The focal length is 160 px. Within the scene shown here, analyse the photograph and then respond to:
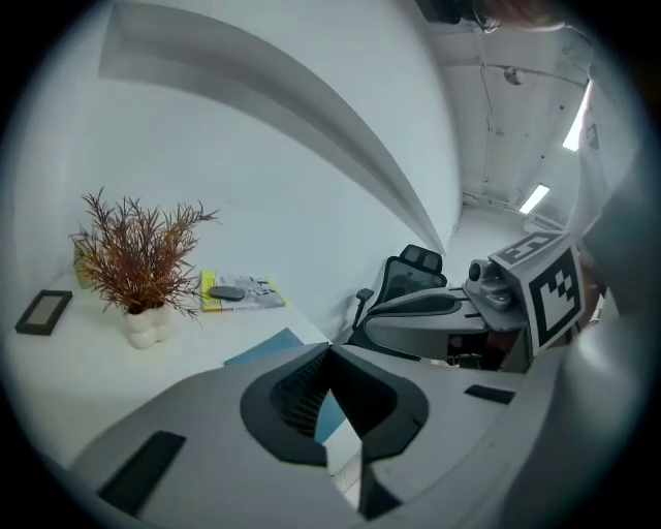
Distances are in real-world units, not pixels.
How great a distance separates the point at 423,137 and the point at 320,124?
82.9 cm

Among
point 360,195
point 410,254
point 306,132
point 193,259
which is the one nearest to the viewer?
point 193,259

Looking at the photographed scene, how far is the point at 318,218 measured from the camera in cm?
69.0

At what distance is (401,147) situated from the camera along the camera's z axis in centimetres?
66.9

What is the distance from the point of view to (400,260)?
4.169ft

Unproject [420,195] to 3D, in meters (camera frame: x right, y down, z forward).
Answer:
(0.689, -0.526, 1.042)

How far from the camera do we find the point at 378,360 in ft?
0.26

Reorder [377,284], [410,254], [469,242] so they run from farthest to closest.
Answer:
1. [469,242]
2. [377,284]
3. [410,254]

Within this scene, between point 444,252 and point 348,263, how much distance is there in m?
3.65

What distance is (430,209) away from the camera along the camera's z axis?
4.310 feet

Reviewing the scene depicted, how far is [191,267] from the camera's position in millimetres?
405

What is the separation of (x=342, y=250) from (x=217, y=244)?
2.037 feet

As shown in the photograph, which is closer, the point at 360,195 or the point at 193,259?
the point at 193,259

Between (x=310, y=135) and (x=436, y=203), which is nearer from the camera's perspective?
(x=310, y=135)

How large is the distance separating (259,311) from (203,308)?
15.3cm

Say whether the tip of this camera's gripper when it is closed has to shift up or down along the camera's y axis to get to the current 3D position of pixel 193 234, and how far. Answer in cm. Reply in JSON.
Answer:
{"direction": "up", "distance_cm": 14.6}

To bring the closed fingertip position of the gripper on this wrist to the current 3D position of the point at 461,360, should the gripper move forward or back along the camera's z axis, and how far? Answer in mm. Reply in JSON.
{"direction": "back", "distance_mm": 22}

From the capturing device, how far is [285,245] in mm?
627

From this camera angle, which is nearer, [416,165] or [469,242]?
[416,165]

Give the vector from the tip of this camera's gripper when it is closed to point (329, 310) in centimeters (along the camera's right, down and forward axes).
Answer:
(-1.3, 25.8, 91.9)

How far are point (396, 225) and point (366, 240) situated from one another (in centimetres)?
43.6

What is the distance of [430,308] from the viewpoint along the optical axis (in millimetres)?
148

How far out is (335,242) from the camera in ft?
2.69

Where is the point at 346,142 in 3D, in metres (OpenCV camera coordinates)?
(0.073, -0.567, 0.612)

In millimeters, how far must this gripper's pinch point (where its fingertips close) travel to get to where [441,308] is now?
111

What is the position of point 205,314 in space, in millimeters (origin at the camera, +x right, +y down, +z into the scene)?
(-314, 125, 318)

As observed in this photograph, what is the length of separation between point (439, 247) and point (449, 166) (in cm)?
182.6
